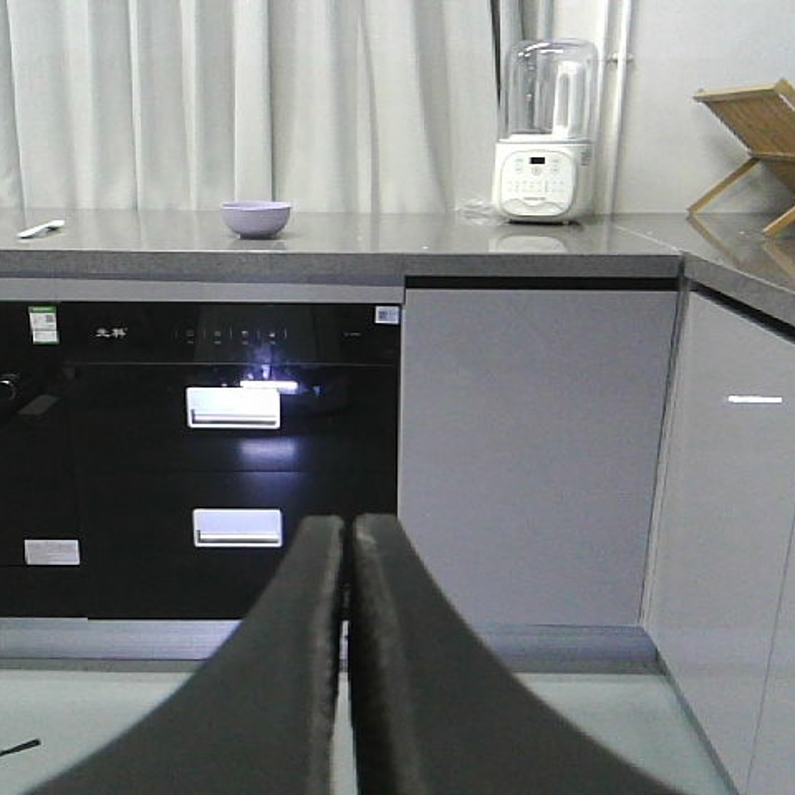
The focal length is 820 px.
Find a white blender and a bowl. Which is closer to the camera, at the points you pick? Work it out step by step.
White blender: pixel (542, 178), depth ~ 168.0 cm
Bowl: pixel (250, 219), depth ~ 146.0 cm
Compare the depths: 146.0 < 168.0
Answer: bowl
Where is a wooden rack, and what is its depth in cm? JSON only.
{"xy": [780, 131], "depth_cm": 158.2}
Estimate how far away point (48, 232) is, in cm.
156.0
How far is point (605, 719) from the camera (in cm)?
148.0
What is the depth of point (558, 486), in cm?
149.6
